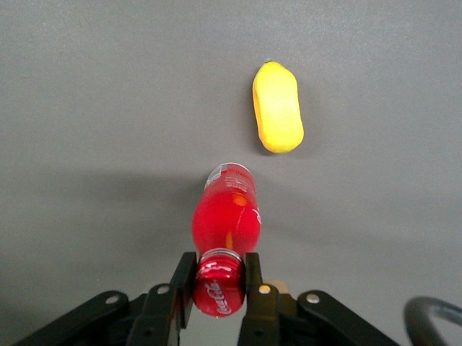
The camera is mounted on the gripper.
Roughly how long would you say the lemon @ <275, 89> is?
About 86 millimetres
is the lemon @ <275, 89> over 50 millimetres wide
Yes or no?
No
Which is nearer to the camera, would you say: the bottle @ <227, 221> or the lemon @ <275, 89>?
The bottle
